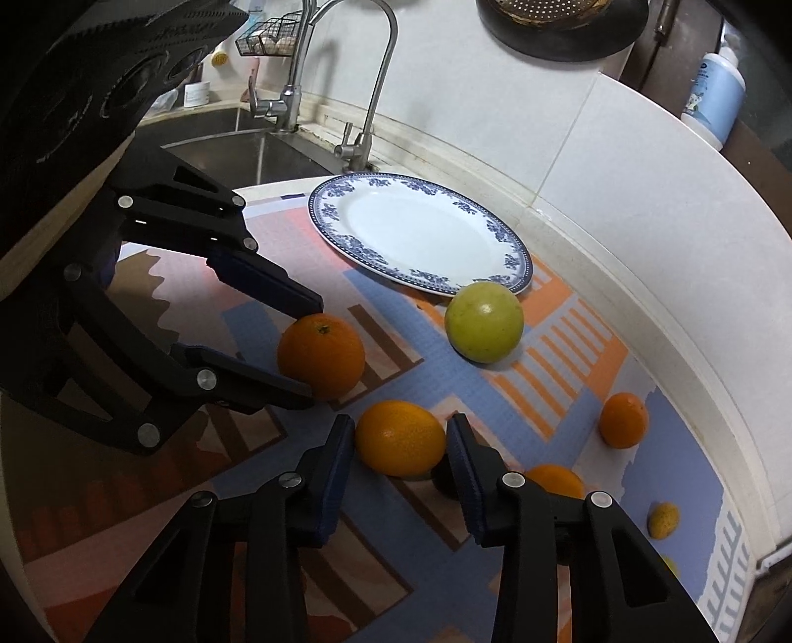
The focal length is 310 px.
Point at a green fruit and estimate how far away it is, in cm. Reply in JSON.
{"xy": [485, 322], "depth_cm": 16.3}
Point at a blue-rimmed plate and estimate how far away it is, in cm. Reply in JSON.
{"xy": [421, 235], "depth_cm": 26.8}
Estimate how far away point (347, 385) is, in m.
0.13
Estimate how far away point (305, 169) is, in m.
0.36
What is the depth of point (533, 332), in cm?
22.7
